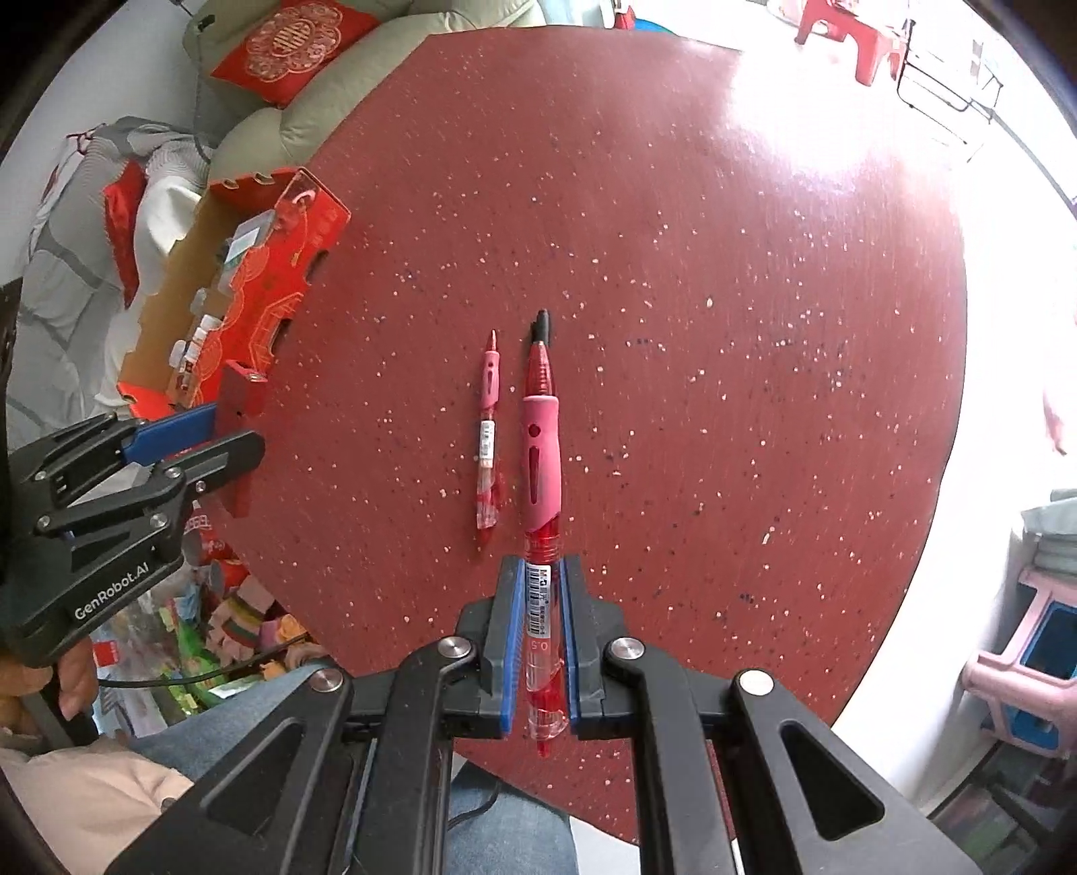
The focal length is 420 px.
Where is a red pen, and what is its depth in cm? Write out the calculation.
Pixel: (491, 359)
Endpoints: (486, 544), (488, 341)
Size in pixels = sqrt((488 - 486)**2 + (544 - 341)**2) = 203 px
Actual size ~ 13.6 cm
Depth = focal length * actual size / size in pixels = 420 * 13.6 / 203 = 28.1 cm
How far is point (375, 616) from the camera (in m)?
0.279
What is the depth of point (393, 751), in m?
0.048
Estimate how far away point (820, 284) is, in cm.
22.6
